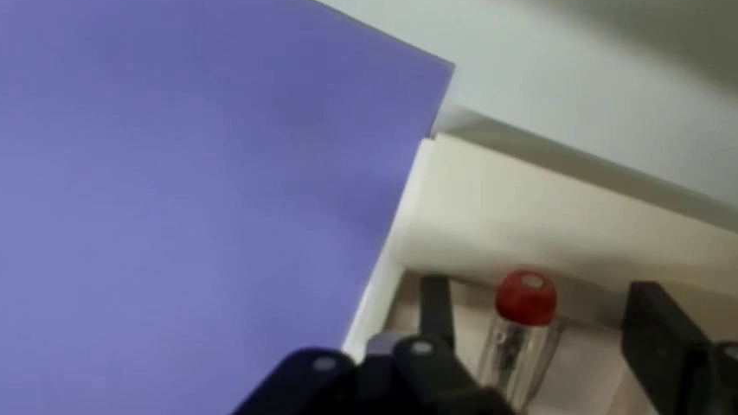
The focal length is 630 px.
**Question:** Find the real distance, not the image one, between the point at 465,54 and the point at 458,59. Answer in inches.
**Answer:** 0.1 inches

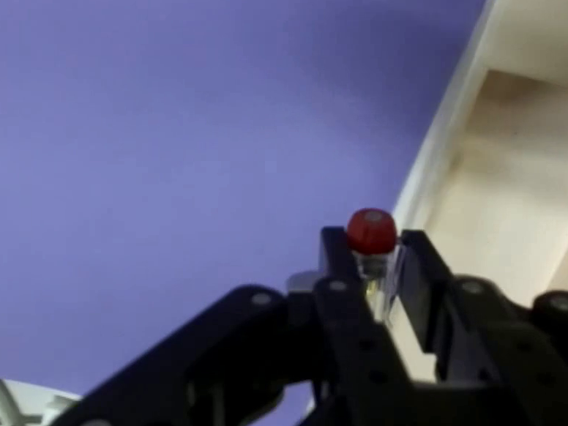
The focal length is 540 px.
**Question:** Find the real distance, not the image one, between the screwdriver at 370,233 and the cloth at 137,159.
A. 11.9 inches B. 3.4 inches C. 6.4 inches D. 1.8 inches
**Answer:** C.

